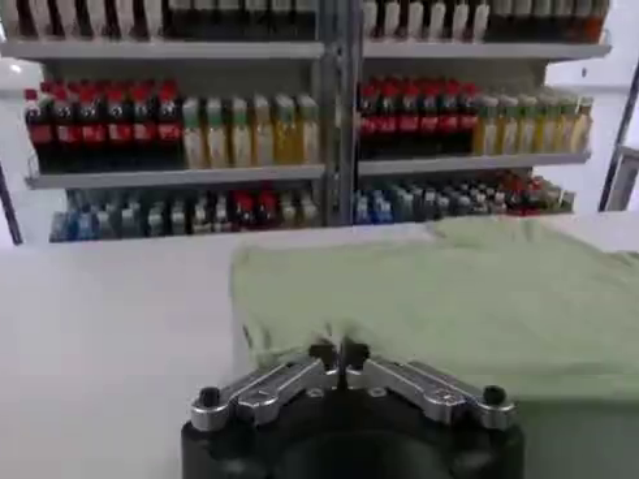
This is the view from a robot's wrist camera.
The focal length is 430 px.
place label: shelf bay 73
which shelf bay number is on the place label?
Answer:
shelf bay 73
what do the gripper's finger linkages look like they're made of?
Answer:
they look like silvery metal.
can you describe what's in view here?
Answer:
a light green piece of fabric, which looks like a garment, lies on a white table with a gripper's jaws right at its near edge. behind the table are shelves lined with rows of bottles, some dark with red labels and others yellowish or clear.
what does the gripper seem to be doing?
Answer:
handling or folding a garment
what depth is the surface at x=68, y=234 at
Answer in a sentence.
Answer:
It's 1.31m away.
